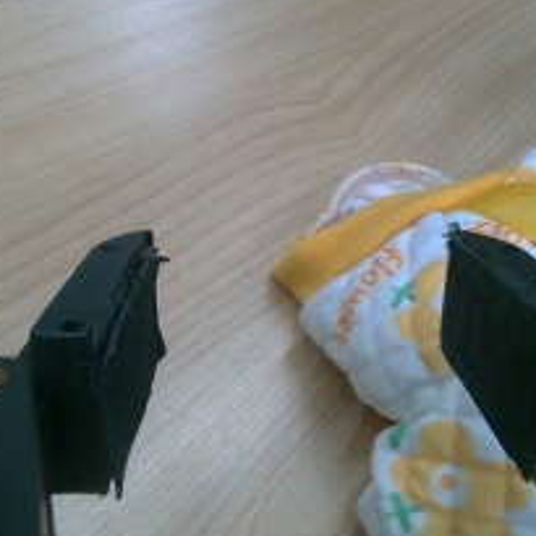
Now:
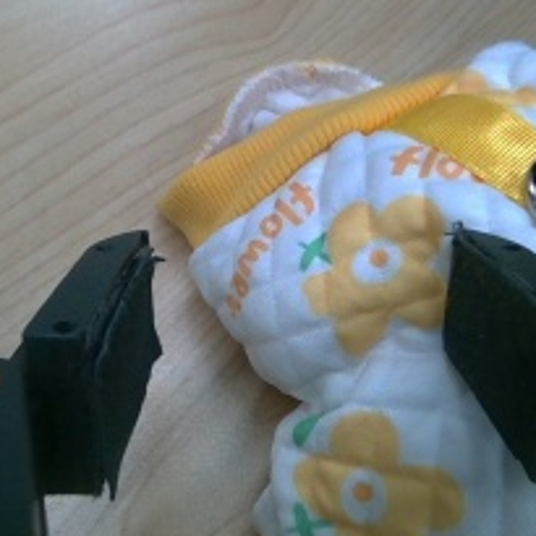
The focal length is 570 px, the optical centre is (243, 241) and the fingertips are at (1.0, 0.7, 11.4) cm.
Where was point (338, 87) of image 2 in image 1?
[421, 183]
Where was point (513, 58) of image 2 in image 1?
out of view
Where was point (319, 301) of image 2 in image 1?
[406, 330]
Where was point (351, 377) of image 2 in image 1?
[435, 388]
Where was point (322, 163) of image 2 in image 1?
[410, 233]
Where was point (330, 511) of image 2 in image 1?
[422, 498]
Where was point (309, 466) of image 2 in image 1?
[404, 463]
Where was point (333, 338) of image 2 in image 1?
[418, 357]
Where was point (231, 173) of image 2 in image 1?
[335, 242]
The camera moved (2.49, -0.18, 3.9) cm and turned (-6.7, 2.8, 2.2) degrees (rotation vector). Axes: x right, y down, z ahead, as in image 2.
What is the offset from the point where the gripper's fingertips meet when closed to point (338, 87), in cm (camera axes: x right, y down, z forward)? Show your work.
Same point in image 1: (421, 183)
Lens distortion: small
Without the rotation = (421, 183) rotated by (6.7, -2.8, -2.2) degrees = (390, 109)
Shift in x = 390 - 338 = 52 px
Pixels from centre = 390 - 243 = 147 px
Depth = (focal length * move right - pixels from centre * move ahead) / shift = (570 * 2.49 - 147 * 3.9) / 52 = (1419.3 - 573.3) / 52 = 846 / 52 = 16.3 cm
Right of the camera = (x - centre x) * depth / focal length = (338 - 243) * 16.3 / 570 = 2.7 cm
Down from the camera = (y - centre y) * depth / focal length = (87 - 241) * 16.3 / 570 = -4.4 cm
Offset = (right, down, depth) - fingertips = (2.7, -4.4, 16.3) - (1.0, 0.7, 11.4) = (1.7, -5.1, 4.9) cm
Between the fingers? no
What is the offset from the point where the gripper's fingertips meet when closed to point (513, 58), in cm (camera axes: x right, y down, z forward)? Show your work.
Same point in image 1: out of view, so can't triangulate
Depth ~ 13.0 cm
Right of the camera = (x - centre x) * depth / focal length = (513 - 243) * 13.0 / 570 = 6.2 cm
Down from the camera = (y - centre y) * depth / focal length = (58 - 241) * 13.0 / 570 = -4.2 cm
Offset = (right, down, depth) - fingertips = (6.2, -4.2, 13.0) - (1.0, 0.7, 11.4) = (5.2, -4.9, 1.6) cm
Between the fingers? no
